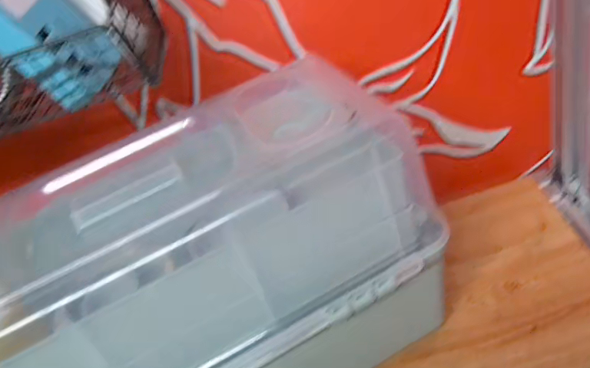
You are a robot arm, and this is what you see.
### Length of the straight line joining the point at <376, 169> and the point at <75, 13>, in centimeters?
They're about 23.1cm apart.

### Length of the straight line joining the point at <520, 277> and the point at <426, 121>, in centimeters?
They're about 18.9cm apart.

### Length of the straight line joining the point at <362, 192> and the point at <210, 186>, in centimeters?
They're about 10.5cm apart.

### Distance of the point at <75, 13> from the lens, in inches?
Somewhere near 15.7in.

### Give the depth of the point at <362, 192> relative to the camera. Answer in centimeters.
Around 36.3cm.

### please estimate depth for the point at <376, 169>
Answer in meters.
0.360m or so.

